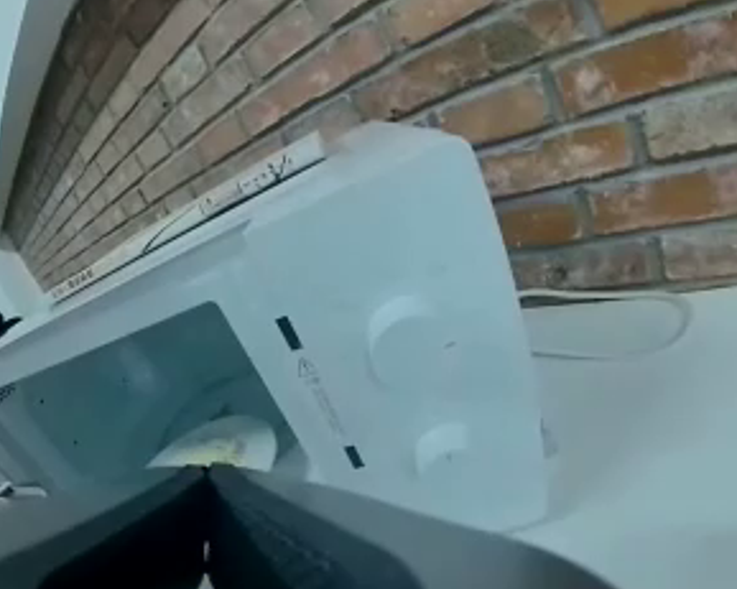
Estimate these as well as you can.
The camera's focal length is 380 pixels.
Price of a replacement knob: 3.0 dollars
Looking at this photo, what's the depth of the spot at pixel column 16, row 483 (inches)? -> Around 9.8 inches.
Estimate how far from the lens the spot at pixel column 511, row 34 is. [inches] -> Around 13.0 inches.
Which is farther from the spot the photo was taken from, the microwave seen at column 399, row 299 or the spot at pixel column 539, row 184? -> Probably the spot at pixel column 539, row 184.
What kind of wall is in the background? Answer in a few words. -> A brick wall
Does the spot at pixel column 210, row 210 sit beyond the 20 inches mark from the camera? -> no
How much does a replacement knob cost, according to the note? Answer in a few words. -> 3.0 dollars
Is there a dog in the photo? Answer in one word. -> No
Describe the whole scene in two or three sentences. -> A white appliance with two round knobs sits open on a white surface, with a pale dish partly visible inside it. A brick wall runs behind it, and a pale cord loops off to the right. Dark gripper parts fill the bottom edge of the view.
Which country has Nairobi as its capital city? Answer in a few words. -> Kenya
